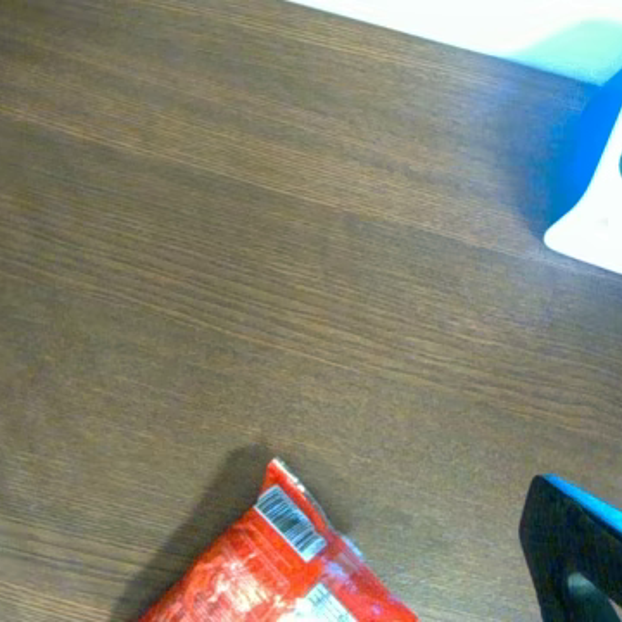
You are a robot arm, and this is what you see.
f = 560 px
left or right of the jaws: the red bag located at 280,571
Right
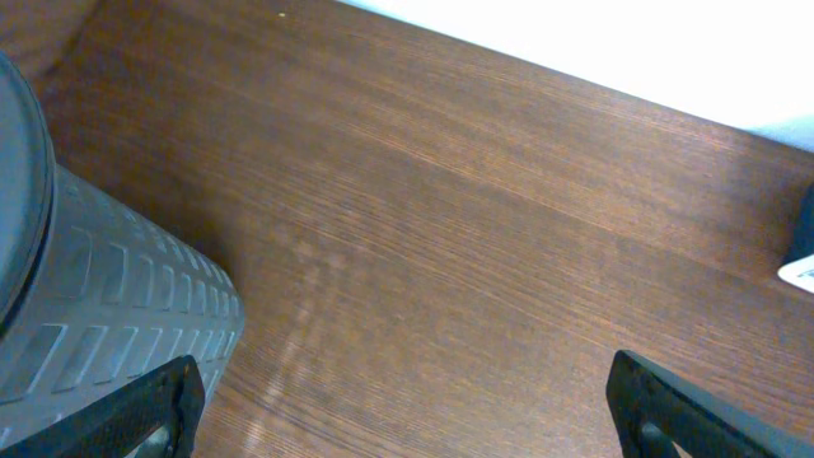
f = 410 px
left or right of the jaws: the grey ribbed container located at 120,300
Left
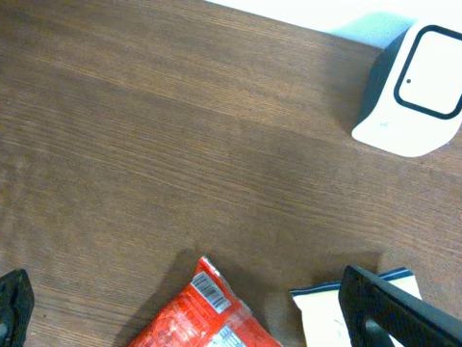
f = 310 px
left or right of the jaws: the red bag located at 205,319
Right
